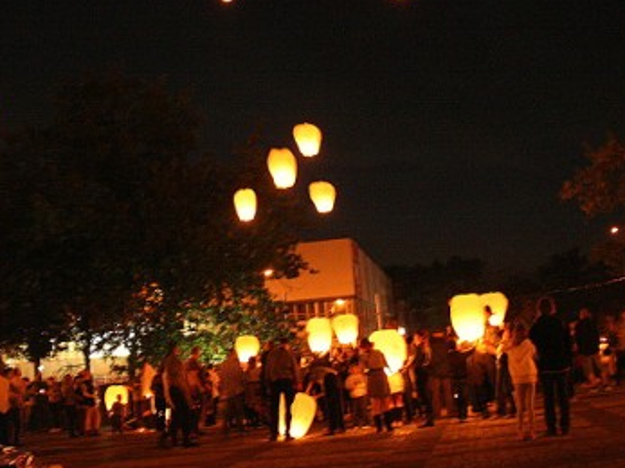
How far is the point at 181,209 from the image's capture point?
3334 cm

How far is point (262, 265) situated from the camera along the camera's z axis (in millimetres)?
34113

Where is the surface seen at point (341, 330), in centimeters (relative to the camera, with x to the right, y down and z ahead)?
(79, 266, 3092)

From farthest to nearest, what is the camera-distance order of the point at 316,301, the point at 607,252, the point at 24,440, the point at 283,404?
the point at 316,301 > the point at 607,252 > the point at 24,440 > the point at 283,404

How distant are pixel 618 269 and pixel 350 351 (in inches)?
1151

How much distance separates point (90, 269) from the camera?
110ft

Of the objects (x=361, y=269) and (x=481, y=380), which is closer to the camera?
(x=481, y=380)

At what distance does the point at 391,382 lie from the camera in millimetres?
21816

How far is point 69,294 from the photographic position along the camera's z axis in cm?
3394

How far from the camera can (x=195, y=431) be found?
2367 cm

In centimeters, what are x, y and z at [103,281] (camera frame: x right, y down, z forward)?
(-622, 142, 3315)

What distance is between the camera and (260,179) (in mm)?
34883

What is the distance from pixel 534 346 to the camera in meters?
15.6

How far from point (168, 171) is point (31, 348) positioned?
751 centimetres

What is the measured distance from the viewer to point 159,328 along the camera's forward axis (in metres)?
33.6

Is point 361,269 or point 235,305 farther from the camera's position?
point 361,269

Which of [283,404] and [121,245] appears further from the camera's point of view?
[121,245]

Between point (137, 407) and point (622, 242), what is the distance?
24743 millimetres

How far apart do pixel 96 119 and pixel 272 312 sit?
8202mm

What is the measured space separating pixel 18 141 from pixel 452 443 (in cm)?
2219

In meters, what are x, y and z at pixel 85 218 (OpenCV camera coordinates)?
(-6.64, -0.45, 32.48)

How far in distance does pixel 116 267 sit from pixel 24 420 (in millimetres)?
5773

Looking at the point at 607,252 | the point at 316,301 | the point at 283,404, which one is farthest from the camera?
the point at 316,301
